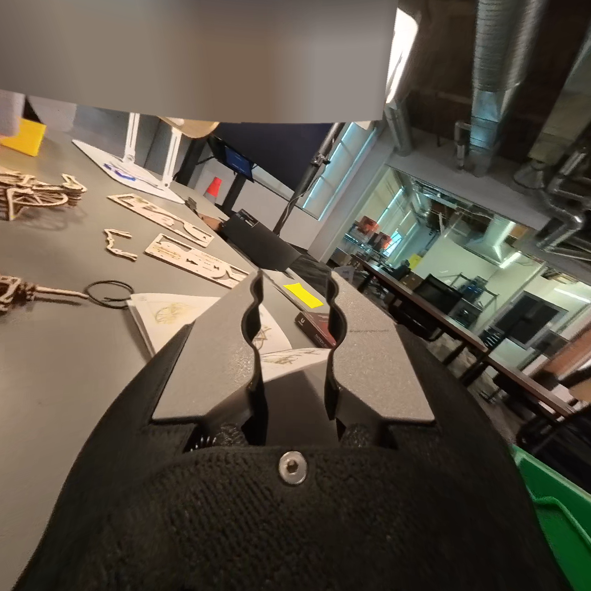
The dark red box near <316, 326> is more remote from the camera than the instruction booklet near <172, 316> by 0.130 m.
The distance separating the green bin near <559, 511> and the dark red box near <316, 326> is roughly 0.276 m.
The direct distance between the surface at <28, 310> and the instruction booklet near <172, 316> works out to 0.096 m.
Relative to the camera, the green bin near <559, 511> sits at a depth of 0.120 m.
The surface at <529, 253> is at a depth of 4.449 m.
